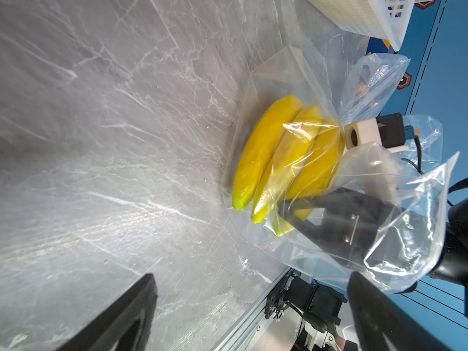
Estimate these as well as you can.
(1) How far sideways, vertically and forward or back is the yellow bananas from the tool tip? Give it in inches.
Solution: 0.3 to the right, 0.6 up, 4.8 forward
